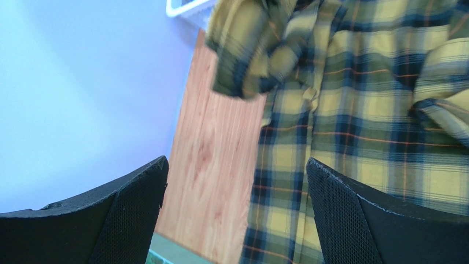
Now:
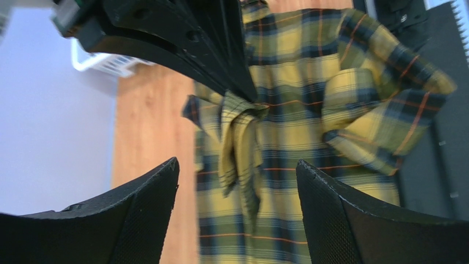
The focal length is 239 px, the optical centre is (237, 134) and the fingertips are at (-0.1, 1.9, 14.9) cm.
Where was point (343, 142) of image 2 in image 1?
[440, 112]
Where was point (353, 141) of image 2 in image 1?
[453, 113]
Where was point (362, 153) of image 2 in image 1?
[462, 126]
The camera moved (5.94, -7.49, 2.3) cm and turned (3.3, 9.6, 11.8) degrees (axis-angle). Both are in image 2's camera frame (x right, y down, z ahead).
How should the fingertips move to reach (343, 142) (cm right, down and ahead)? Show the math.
Same point in image 1: (440, 112)
Lens distortion: small
Corrected for the turn = (440, 112) rotated by (-3.3, -9.6, -11.8) degrees = (372, 95)
Parallax in y = 95 - 142 = -47 px
Pixels from centre = 95 - 134 = -39 px
Depth = (focal length * move down - pixels from centre * move ahead) / parallax = (239 * (-7.49) - (-39) * 2.3) / (-47) = (-1790.11 - (-89.7)) / (-47) = -1700.41 / (-47) = 36.2 cm
Right of the camera = (x - centre x) * depth / focal length = (343 - 237) * 36.2 / 239 = 16.1 cm
Down from the camera = (y - centre y) * depth / focal length = (142 - 134) * 36.2 / 239 = 1.2 cm
From the fingertips = (right, down, depth) - fingertips = (16.1, 1.2, 36.2) - (-0.1, 1.9, 14.9) = (16.2, -0.7, 21.3) cm
Would the fingertips close on that exact spot? no
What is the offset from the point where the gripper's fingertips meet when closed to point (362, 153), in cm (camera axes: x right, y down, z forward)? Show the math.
Same point in image 1: (462, 126)
Lens distortion: small
Corrected for the turn = (462, 126) rotated by (-3.3, -9.6, -11.8) degrees = (392, 104)
Parallax in y = 104 - 153 = -49 px
Pixels from centre = 104 - 134 = -30 px
Depth = (focal length * move down - pixels from centre * move ahead) / parallax = (239 * (-7.49) - (-30) * 2.3) / (-49) = (-1790.11 - (-69)) / (-49) = -1721.11 / (-49) = 35.1 cm
Right of the camera: about 18.6 cm
Down from the camera: about 2.9 cm
From the fingertips = (right, down, depth) - fingertips = (18.6, 2.9, 35.1) - (-0.1, 1.9, 14.9) = (18.7, 1.0, 20.2) cm
Would the fingertips close on that exact spot? no
